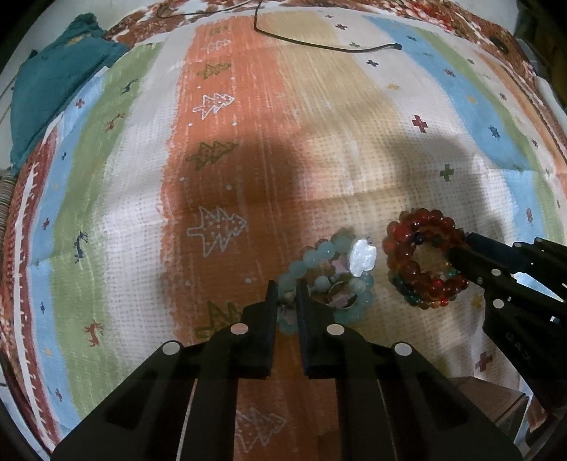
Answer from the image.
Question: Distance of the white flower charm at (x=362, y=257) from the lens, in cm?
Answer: The camera is 11.9 centimetres from the white flower charm at (x=362, y=257).

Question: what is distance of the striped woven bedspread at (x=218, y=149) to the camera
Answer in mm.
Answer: Estimated at 161 millimetres.

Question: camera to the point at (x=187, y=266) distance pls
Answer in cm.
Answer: Estimated at 13.5 centimetres.

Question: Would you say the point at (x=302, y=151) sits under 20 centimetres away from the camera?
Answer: yes

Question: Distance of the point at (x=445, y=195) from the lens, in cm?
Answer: Approximately 14.3 centimetres.

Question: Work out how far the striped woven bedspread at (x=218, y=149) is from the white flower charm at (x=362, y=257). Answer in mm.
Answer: That's roughly 132 millimetres.

